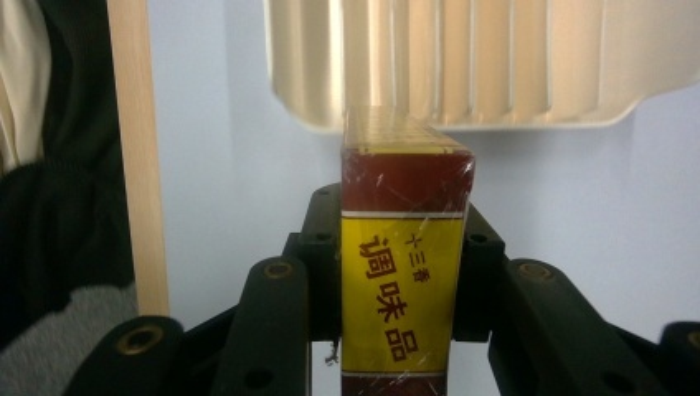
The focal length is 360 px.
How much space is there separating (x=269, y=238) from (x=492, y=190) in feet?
0.593

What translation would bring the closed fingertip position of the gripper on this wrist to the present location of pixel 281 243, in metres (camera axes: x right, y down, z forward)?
(-0.062, 0.030, 0.171)

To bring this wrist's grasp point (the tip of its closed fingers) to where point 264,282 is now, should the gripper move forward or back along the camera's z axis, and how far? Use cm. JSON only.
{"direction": "back", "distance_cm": 4.4}

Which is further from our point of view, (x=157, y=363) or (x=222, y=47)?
(x=222, y=47)

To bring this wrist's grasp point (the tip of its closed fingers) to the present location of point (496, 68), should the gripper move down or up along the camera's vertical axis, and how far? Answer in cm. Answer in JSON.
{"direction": "up", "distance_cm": 8.5}

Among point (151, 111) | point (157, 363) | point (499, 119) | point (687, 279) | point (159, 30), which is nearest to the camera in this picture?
point (157, 363)

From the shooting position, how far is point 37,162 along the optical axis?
0.278 meters

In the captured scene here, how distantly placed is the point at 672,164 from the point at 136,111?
434 mm

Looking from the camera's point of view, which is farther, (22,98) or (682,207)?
(682,207)

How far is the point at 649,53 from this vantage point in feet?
0.699

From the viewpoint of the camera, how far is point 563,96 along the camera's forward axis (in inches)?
8.72

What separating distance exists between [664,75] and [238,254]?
0.303 meters

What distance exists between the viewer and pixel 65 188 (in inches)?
11.12

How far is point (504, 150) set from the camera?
0.282m

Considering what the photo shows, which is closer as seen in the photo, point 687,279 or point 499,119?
point 499,119

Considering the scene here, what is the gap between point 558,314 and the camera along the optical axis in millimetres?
61

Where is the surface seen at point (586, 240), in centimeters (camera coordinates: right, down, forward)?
(19.6, 3.5, 29.5)

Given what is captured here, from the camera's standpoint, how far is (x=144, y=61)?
0.916 feet

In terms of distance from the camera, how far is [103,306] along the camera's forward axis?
0.923m

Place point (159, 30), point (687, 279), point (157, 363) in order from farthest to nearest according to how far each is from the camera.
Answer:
point (687, 279) → point (159, 30) → point (157, 363)

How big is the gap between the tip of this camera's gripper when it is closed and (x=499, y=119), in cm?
14.7

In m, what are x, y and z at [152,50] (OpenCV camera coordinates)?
(-0.144, -0.108, 0.261)

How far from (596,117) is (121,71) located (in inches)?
13.54

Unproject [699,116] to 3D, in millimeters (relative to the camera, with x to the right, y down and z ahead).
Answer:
(281, -65, 287)

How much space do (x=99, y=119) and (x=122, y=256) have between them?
0.399 feet

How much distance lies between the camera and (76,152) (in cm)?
31.0

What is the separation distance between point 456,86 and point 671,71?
119 millimetres
